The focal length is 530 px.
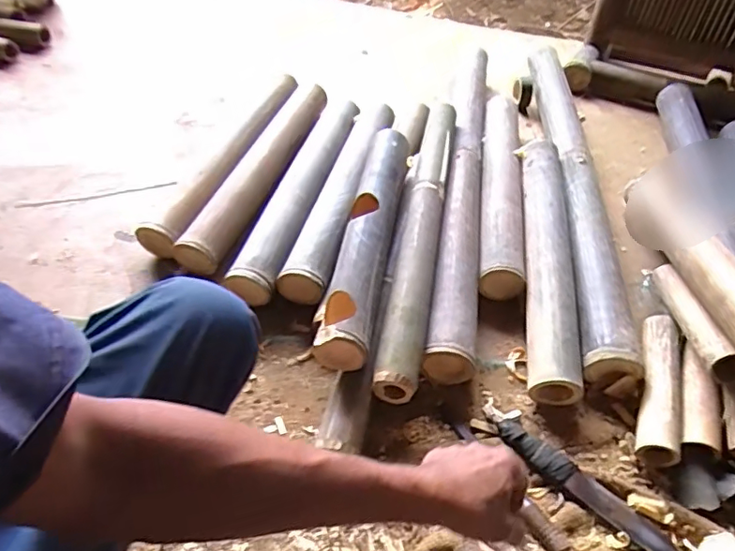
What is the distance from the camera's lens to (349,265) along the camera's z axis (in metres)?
0.776

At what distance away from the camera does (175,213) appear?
2.980 feet

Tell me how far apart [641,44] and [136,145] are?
125.1cm

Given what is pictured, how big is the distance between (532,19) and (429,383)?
183.8 centimetres

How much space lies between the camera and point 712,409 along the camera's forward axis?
0.717 meters

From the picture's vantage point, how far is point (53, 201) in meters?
1.007

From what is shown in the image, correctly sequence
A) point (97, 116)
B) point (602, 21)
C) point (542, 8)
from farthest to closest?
point (542, 8) > point (602, 21) > point (97, 116)

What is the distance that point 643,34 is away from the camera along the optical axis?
52.89 inches

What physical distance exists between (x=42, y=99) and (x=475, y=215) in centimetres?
101.9

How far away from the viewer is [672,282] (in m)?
0.830

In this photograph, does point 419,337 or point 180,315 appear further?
point 419,337

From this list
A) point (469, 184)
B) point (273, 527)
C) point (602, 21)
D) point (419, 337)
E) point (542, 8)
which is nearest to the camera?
point (273, 527)

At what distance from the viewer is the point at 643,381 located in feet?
2.492

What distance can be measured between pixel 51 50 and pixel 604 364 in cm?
146.2

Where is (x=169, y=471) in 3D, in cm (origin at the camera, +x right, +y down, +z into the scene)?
(-11.9, 11.8, 31.8)

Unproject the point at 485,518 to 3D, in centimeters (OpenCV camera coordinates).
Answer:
(9.4, 19.5, 42.7)

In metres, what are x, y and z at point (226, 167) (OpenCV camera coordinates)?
(-0.262, -0.201, 0.985)

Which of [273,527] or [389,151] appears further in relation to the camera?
[389,151]

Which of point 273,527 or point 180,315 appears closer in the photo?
point 273,527

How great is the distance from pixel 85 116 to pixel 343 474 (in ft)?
3.759

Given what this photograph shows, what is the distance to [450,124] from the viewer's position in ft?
3.500

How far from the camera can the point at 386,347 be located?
71.6 centimetres

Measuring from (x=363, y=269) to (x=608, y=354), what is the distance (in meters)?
0.361
